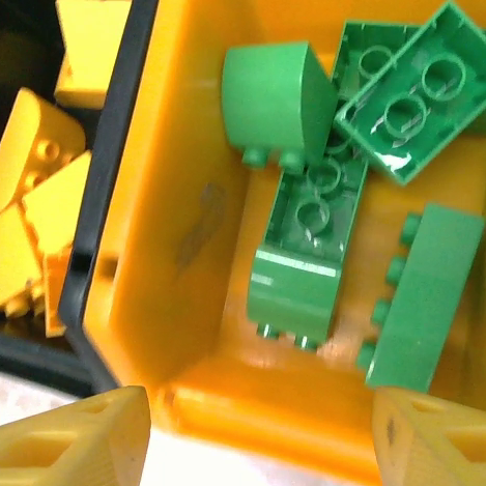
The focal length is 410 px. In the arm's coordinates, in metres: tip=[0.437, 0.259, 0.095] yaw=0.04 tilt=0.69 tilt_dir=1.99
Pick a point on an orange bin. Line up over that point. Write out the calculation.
Orange bin: at (167, 323)
Going straight down, the gripper lands at: (310, 376)
Offset right in the picture ≈ -0.040 m
Offset up in the picture ≈ 0.020 m
Picture right, in the arm's axes = (cos(yaw), sin(yaw)) = (cos(0.04), sin(0.04)) = (0.999, 0.040)
Picture up, in the arm's axes = (-sin(yaw), cos(yaw)) = (-0.040, 0.999)
Move = offset right · picture right + offset up · picture up = -0.040 · (0.999, 0.040) + 0.020 · (-0.040, 0.999) = (-0.041, 0.018) m
New position = tip + move = (0.437, 0.259) + (-0.041, 0.018) = (0.396, 0.277) m
Length of the move = √((-0.041)² + 0.018²) = 0.045 m
Lined up before moving (within 0.02 m)? 0.045 ≥ 0.02, so no
